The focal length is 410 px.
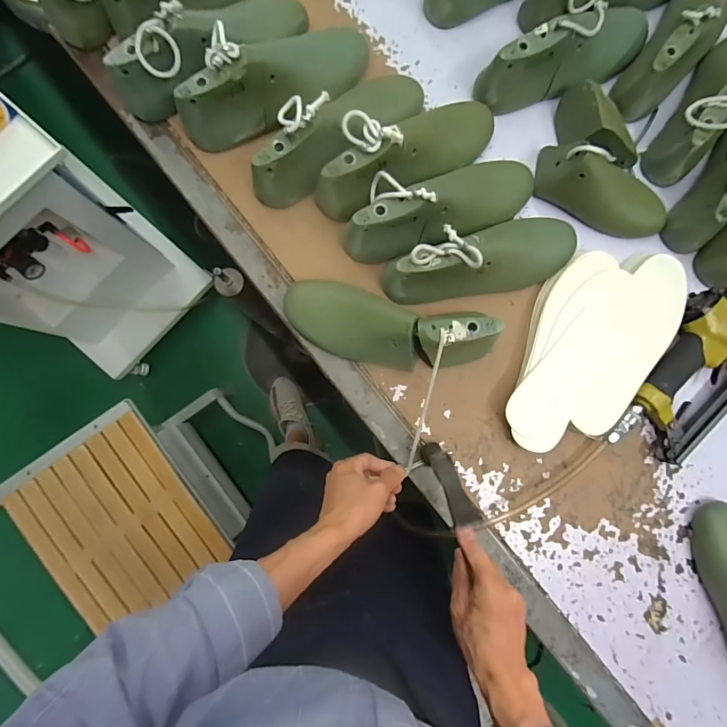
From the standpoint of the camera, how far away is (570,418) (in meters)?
0.486

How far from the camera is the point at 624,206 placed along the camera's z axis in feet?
1.614

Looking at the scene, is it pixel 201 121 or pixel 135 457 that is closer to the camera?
pixel 201 121

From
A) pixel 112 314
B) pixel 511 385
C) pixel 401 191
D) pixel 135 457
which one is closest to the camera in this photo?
pixel 401 191

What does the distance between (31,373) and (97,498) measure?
53.3cm

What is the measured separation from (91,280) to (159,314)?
0.204 m

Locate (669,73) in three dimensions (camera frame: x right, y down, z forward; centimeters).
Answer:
(39.2, -37.0, 49.7)

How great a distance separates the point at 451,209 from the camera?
18.59 inches

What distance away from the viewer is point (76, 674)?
26.2cm

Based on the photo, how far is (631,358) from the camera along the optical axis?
1.597ft

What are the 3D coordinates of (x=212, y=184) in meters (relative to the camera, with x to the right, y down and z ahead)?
(-0.193, -0.231, 0.537)

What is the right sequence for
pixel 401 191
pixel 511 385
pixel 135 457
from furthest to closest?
pixel 135 457
pixel 511 385
pixel 401 191

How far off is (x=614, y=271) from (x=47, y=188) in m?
0.890

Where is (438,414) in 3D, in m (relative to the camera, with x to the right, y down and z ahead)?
(0.097, 0.065, 0.510)

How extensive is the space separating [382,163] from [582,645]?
24.78 inches

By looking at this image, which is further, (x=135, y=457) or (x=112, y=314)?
(x=112, y=314)

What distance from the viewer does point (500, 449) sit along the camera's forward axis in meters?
0.506

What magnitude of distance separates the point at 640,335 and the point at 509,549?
31.4cm

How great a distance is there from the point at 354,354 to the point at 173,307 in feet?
2.958

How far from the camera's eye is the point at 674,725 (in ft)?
1.564

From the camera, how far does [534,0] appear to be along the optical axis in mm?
509

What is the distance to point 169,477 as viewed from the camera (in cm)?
77.6
